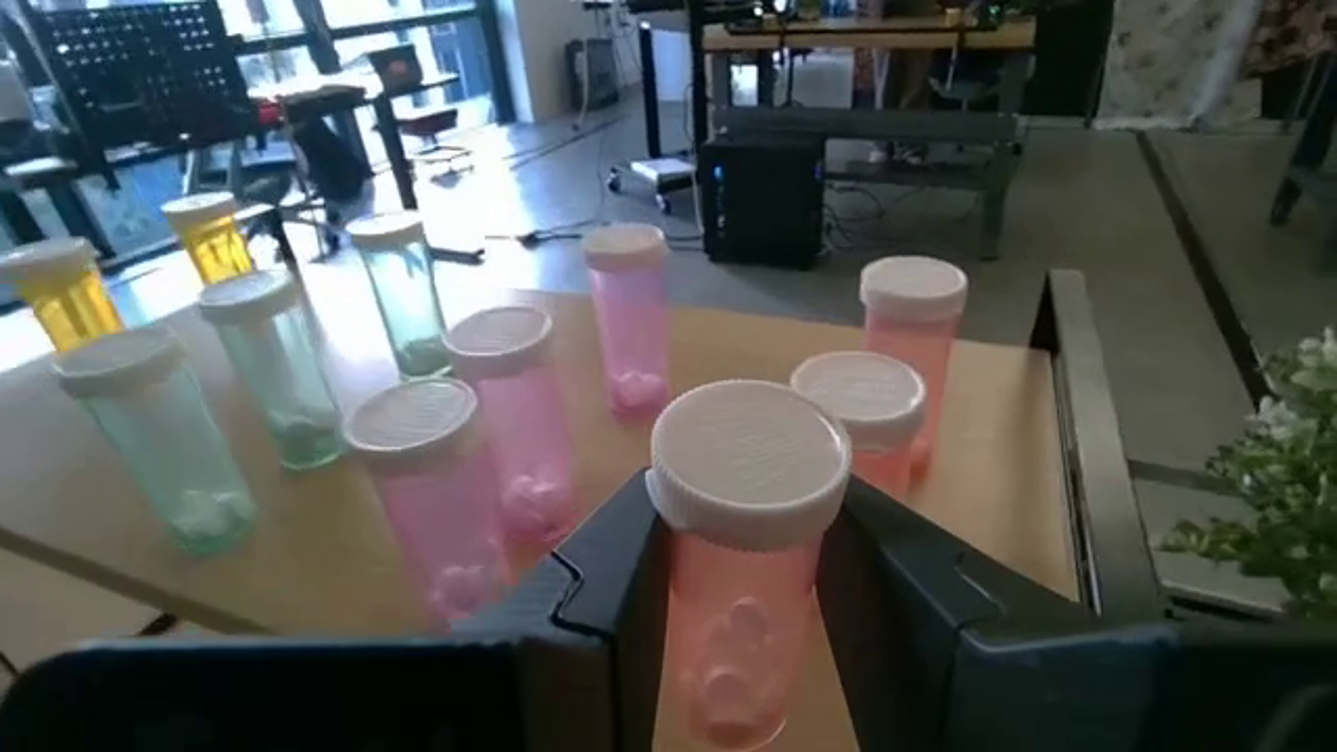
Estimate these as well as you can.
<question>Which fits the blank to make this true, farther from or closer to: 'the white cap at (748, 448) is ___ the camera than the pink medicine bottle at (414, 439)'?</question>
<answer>Closer to</answer>
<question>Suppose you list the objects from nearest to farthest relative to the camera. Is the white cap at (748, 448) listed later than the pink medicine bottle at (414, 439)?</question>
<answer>No</answer>
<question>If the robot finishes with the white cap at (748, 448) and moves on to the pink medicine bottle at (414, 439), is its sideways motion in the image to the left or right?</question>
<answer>Left</answer>
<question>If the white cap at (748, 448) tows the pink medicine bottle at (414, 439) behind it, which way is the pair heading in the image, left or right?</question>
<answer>Right</answer>
